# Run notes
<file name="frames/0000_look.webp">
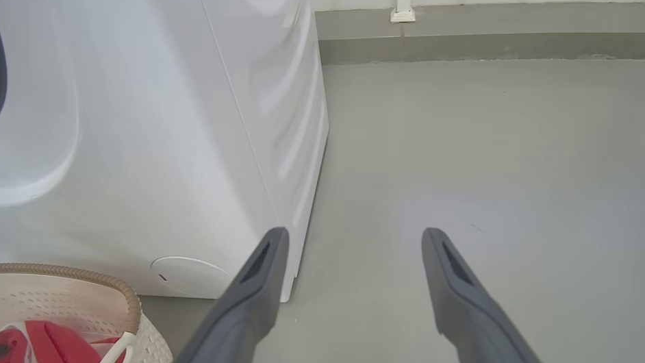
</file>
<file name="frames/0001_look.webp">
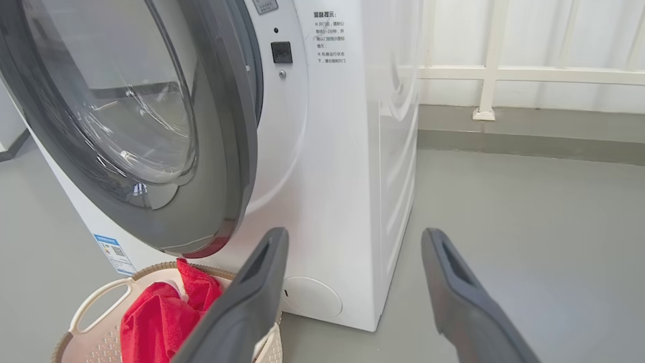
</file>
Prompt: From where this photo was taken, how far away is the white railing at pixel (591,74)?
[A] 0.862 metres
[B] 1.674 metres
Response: A

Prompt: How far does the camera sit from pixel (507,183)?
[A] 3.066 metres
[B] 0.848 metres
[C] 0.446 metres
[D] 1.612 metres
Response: B

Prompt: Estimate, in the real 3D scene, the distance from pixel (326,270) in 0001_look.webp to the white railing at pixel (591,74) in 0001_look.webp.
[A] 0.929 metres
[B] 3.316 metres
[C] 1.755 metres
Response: A

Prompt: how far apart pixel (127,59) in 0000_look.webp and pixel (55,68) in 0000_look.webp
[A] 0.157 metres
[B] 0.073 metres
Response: B

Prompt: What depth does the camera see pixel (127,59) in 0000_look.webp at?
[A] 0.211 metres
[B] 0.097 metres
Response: A

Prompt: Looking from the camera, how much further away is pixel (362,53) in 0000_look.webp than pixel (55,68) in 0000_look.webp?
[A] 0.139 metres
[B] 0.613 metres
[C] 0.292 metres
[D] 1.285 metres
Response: B

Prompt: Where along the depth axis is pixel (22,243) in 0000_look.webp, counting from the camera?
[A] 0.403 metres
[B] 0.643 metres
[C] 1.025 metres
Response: A

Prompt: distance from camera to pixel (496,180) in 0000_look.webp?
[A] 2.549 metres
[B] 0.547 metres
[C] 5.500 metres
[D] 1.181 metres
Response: B

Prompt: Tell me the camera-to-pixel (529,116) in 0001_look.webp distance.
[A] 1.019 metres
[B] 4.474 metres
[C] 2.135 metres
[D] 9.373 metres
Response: A

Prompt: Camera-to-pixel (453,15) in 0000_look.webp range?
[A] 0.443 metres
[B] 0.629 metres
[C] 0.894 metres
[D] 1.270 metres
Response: C

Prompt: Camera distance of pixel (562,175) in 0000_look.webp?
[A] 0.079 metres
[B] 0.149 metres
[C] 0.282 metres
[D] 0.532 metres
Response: D

